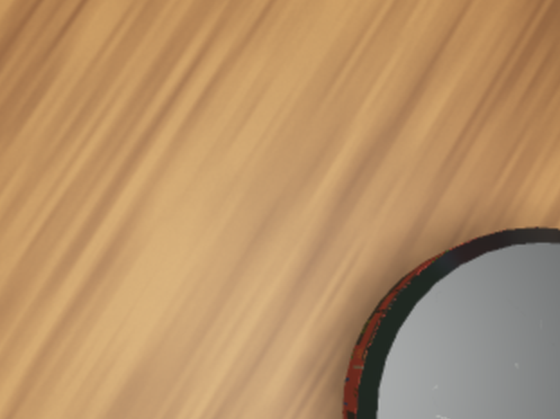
What depth would a depth sensor at the camera report for pixel (260, 227)? -> 0.267 m
Find the depth of the can at (533, 416). -> 0.230 m
Find the distance between pixel (535, 67) and the camera. -> 0.277 m
For this image, determine the depth of pixel (496, 80). -> 0.276 m
Pixel (501, 288) is how far from the camera? -> 0.233 m
Need depth of pixel (335, 346) from the camera. -> 0.264 m
From the camera, how far is pixel (33, 315)? -> 0.262 m
Please give distance of pixel (496, 80) from the can at (533, 416). -> 0.092 m
